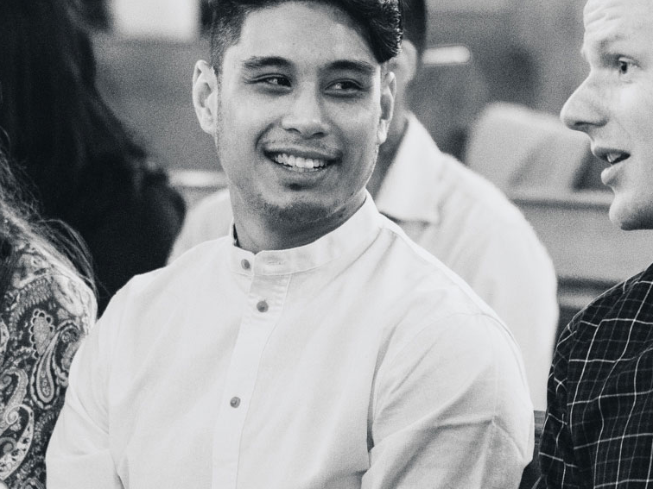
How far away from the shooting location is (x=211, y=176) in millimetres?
7559

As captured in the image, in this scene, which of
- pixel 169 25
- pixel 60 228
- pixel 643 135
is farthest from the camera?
pixel 169 25

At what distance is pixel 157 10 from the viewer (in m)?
10.7

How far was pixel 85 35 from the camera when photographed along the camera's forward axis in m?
6.20

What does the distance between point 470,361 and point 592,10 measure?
1.38 ft

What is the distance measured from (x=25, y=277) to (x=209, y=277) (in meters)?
0.53

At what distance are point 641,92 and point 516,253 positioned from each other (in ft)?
6.44

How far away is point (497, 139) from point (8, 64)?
215cm

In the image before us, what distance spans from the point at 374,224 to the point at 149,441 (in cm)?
35

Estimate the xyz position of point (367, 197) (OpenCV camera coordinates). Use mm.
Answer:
(46, -53, 4630)

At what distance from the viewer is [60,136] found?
6033 millimetres

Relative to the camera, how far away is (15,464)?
191 inches

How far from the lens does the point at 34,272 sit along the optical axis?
5.11 metres

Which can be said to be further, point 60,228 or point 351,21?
point 60,228

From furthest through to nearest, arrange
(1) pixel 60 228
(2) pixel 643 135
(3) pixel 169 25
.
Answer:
(3) pixel 169 25 > (1) pixel 60 228 > (2) pixel 643 135

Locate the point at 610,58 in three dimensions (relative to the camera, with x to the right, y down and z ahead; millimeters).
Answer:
(282, -185, 4062)

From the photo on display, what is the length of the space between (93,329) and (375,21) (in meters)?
0.50

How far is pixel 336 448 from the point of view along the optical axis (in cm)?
431

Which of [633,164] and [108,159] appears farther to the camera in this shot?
[108,159]

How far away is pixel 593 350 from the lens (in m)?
4.19

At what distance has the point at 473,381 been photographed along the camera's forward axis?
430 centimetres

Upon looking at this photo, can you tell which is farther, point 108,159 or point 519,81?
point 519,81

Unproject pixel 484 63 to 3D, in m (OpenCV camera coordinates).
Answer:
(0.47, -0.54, 12.23)
